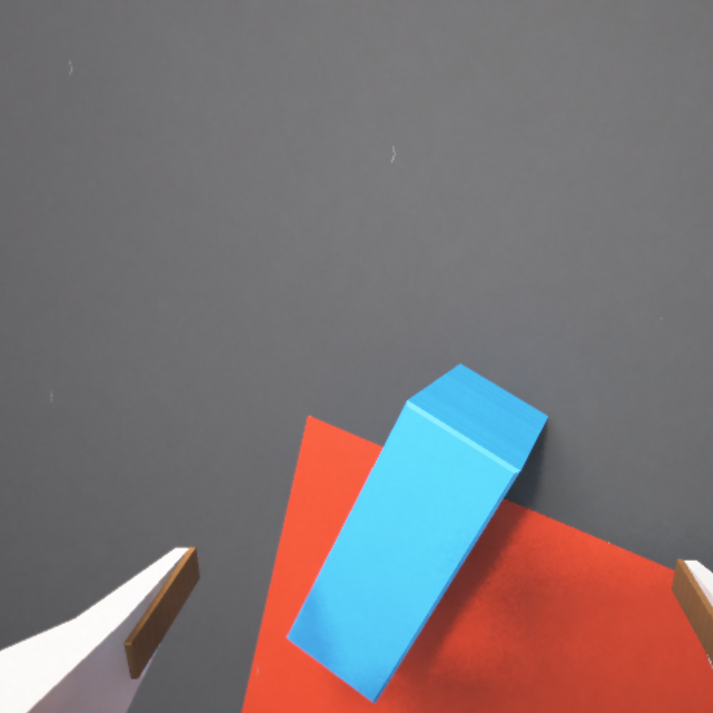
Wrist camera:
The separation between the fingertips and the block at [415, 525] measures four centimetres.
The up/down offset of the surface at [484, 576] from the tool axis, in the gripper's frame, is seven centimetres down.
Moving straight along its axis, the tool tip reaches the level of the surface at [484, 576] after eight centimetres.
